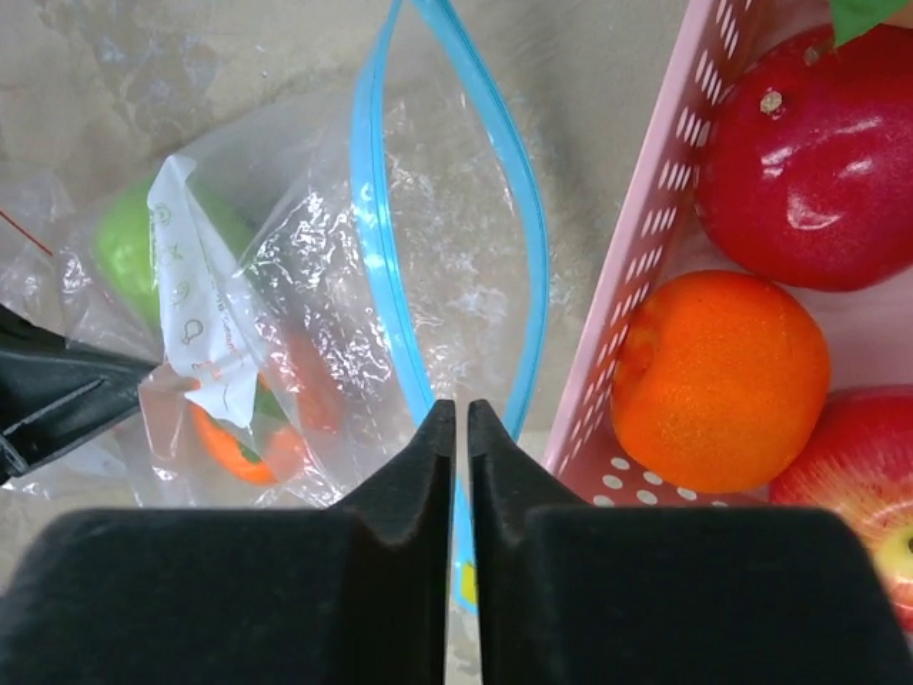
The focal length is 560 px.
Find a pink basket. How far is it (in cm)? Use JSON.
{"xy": [879, 360], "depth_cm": 21.1}
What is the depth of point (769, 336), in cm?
16.8
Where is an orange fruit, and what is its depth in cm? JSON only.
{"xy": [721, 381], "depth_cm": 17.0}
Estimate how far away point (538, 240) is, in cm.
25.2
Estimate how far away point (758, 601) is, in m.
0.031
